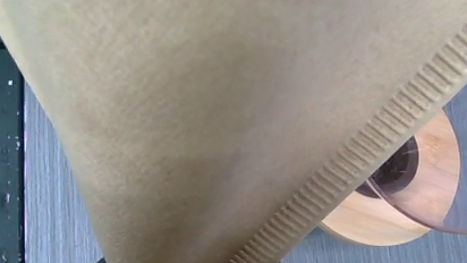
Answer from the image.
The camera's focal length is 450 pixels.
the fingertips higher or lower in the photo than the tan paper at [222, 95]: lower
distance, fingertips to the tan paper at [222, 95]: 3.2 inches
